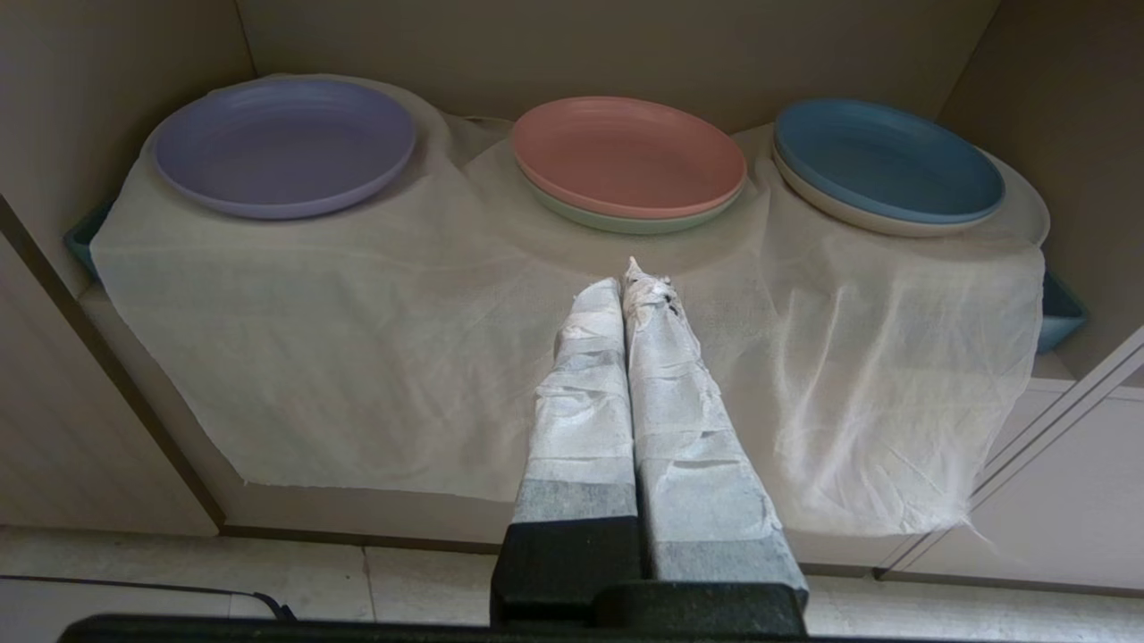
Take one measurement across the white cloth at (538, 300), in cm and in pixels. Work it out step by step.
Real span ≈ 70.8 cm
Edge pixels: (96, 263), (1034, 343)
Span in pixels = √((1034 − 96)² + (343 − 263)²) = 941 px
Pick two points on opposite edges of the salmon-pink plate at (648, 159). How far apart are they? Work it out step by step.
Real span ≈ 18.8 cm
Edge pixels: (513, 146), (745, 169)
Span in pixels = √((745 − 513)² + (169 − 146)²) = 233 px
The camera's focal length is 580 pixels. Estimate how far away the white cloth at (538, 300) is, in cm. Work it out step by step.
Distance from the camera = focal length × real span ÷ span in pixels = 580 × 70.8 ÷ 941 = 43.6 cm
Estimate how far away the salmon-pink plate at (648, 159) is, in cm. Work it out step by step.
Distance from the camera = focal length × real span ÷ span in pixels = 580 × 18.8 ÷ 233 = 46.8 cm
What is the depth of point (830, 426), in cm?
47.1
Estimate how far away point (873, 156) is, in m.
0.533
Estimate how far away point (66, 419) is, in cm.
50.5
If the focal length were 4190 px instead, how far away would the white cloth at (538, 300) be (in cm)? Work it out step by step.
Distance from the camera = focal length × real span ÷ span in pixels = 4190 × 70.8 ÷ 941 = 315.3 cm
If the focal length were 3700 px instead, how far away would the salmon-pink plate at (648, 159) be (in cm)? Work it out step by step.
Distance from the camera = focal length × real span ÷ span in pixels = 3700 × 18.8 ÷ 233 = 298.5 cm
